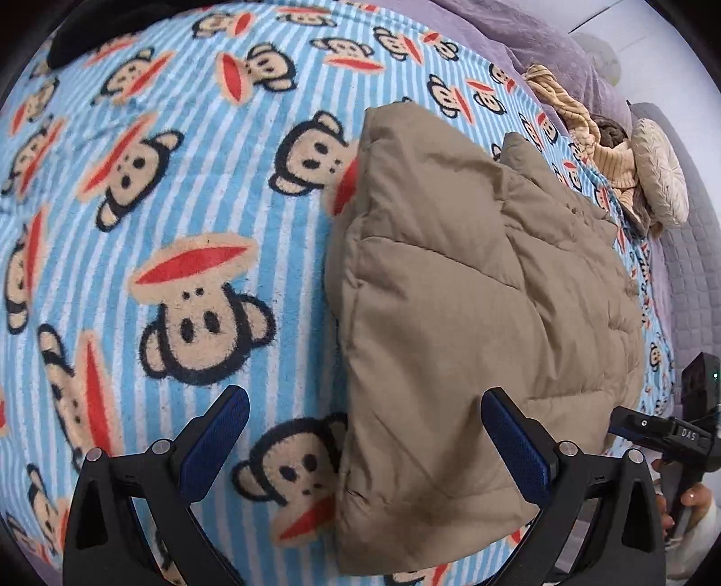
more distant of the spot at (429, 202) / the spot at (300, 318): the spot at (300, 318)
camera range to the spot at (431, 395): 0.107 m
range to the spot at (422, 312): 0.106 m
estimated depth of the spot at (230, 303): 0.132 m
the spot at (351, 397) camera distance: 0.102 m
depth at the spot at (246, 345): 0.133 m
